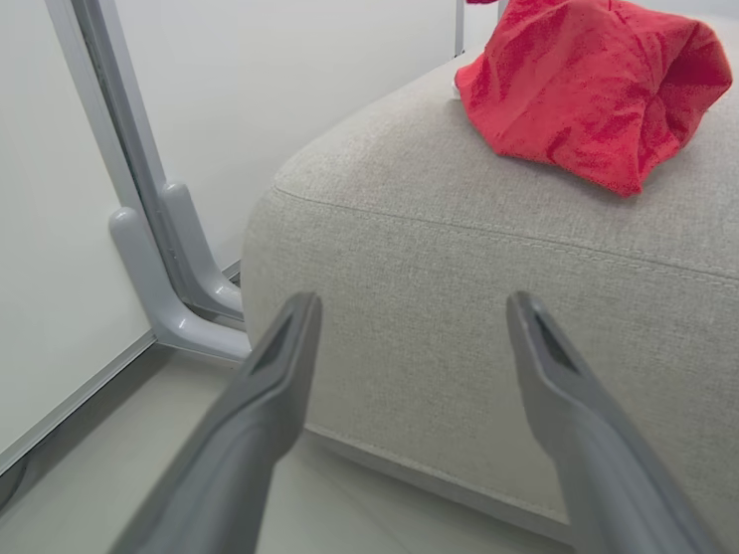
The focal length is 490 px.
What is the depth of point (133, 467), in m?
0.542
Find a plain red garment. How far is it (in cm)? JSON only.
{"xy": [594, 82], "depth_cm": 27.8}
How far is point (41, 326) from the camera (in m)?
0.488
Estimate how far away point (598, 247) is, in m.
0.278
